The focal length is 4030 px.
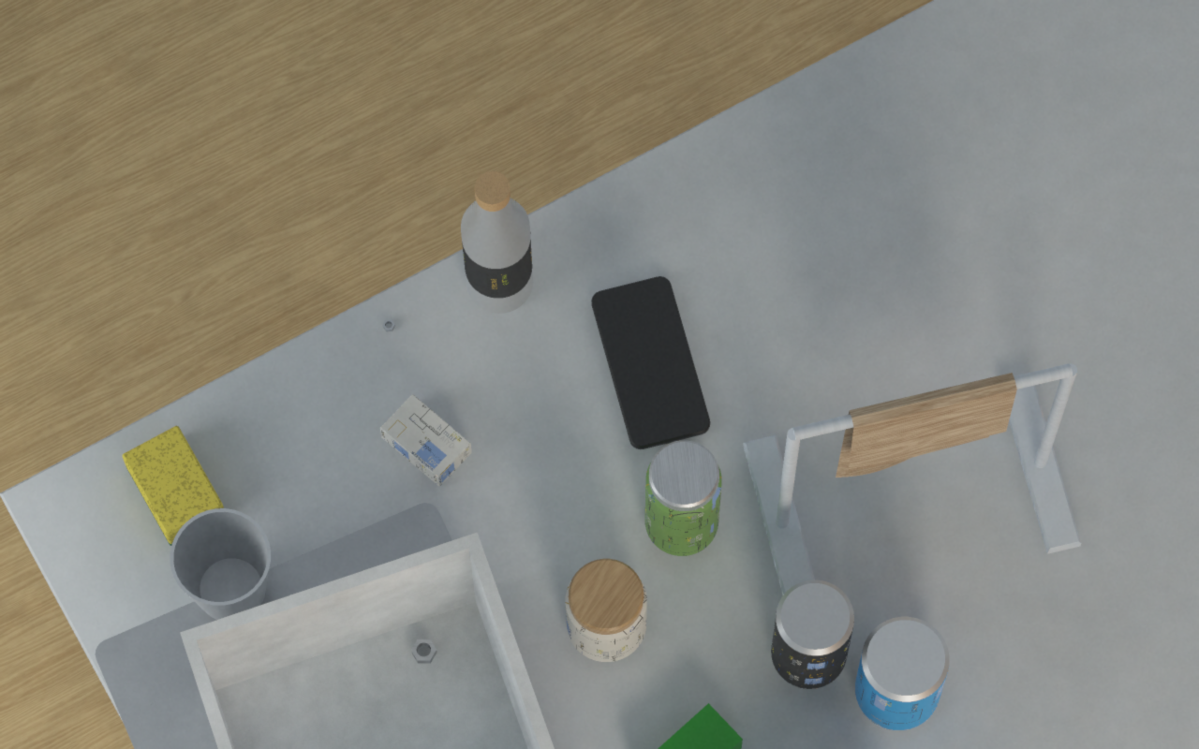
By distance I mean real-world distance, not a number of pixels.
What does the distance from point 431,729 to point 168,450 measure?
33.8 cm

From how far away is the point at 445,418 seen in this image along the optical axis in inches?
140.69

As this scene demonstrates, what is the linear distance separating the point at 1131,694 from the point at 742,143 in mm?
612

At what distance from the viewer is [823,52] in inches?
173.59

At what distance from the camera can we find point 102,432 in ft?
14.016

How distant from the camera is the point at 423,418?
3.543 metres

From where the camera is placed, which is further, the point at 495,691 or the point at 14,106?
the point at 14,106

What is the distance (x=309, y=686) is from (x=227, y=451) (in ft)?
0.751

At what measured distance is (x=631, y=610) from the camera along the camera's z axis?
11.197ft

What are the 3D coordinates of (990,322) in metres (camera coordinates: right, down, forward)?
(0.349, -0.046, 3.600)

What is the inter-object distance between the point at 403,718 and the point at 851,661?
39.1cm

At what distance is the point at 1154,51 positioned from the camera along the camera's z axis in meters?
3.685

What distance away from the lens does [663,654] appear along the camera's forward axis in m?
3.503

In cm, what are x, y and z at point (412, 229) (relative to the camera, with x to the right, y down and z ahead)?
(-20.1, -15.6, 434.5)

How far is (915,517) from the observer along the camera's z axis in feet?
11.621

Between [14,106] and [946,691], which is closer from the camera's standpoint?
[946,691]
